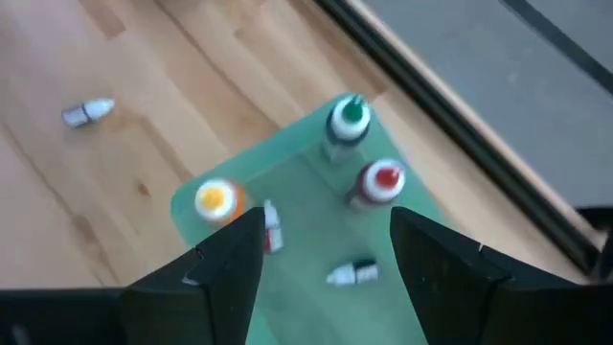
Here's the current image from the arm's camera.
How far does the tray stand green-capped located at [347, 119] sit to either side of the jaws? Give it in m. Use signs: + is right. +0.021
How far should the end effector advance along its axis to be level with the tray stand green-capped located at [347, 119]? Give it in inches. 5.3
